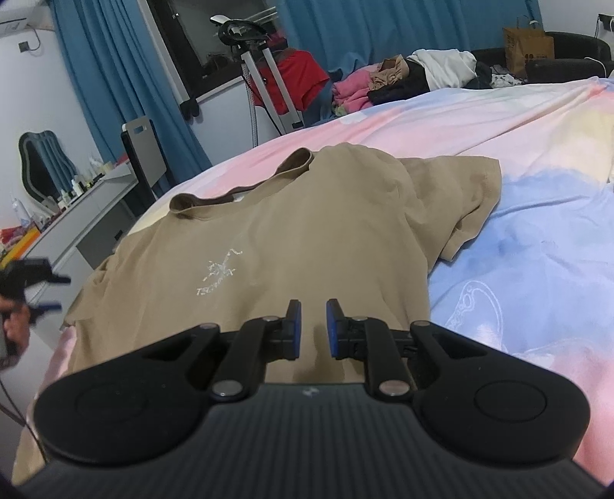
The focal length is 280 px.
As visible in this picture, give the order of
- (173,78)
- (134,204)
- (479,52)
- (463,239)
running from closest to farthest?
1. (463,239)
2. (479,52)
3. (173,78)
4. (134,204)

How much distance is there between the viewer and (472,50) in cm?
116.2

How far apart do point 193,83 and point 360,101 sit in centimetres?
111.3

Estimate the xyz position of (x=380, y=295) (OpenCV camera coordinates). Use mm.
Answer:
(45, 39, 184)

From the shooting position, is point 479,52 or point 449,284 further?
point 479,52

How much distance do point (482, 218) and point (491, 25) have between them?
1.674 metres

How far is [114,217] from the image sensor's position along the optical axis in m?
1.591

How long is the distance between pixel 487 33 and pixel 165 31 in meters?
1.961

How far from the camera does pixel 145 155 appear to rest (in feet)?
3.875

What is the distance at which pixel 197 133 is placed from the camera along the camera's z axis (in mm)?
1609

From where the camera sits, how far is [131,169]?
1.375 meters

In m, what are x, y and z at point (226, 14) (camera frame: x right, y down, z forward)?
(-0.521, -1.378, 1.319)

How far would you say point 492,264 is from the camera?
0.652 feet

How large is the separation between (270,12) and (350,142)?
1492 millimetres

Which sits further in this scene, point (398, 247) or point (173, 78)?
point (173, 78)

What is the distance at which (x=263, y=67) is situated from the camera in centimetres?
107.1

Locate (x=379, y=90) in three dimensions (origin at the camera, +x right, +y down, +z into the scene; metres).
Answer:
(0.286, -0.619, 1.072)

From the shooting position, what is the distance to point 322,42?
121.5cm

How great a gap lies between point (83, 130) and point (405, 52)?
2076 mm

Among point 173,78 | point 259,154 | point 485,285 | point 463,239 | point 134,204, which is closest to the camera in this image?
point 485,285

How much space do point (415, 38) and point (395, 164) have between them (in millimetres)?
1407

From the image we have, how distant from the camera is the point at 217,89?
1474mm

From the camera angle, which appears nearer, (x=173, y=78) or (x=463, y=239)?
(x=463, y=239)
